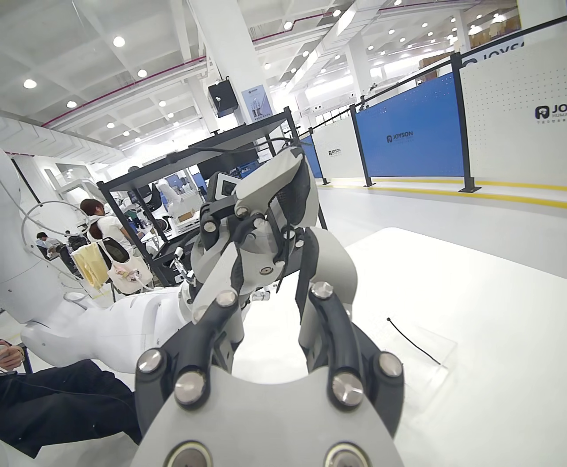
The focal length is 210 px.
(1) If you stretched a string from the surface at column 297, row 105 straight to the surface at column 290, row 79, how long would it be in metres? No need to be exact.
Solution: Approximately 0.6 meters.
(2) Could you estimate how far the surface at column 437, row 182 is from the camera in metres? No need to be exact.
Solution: The camera is 2.4 meters from the surface at column 437, row 182.
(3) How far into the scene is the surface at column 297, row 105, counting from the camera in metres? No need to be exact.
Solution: Approximately 5.3 meters.
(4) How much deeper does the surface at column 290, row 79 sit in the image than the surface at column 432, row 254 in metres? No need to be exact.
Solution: It's 4.7 meters farther away.
